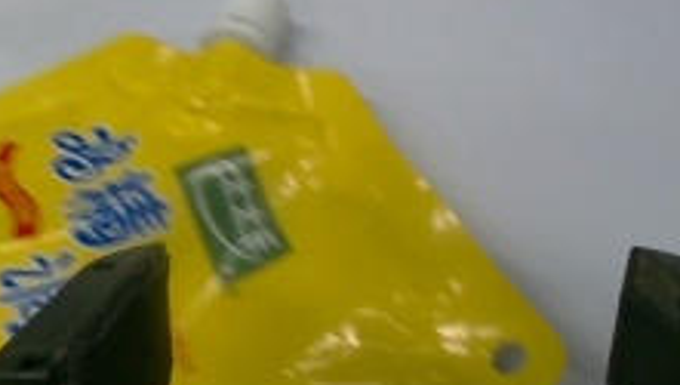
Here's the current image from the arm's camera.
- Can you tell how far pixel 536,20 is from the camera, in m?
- 0.213 m
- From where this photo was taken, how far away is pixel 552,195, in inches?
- 7.0 in
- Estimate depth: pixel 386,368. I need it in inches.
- 5.4 in
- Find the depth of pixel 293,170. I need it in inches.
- 6.6 in
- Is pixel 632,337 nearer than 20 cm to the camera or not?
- yes
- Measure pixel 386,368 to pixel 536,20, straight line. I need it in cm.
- 12.7 cm
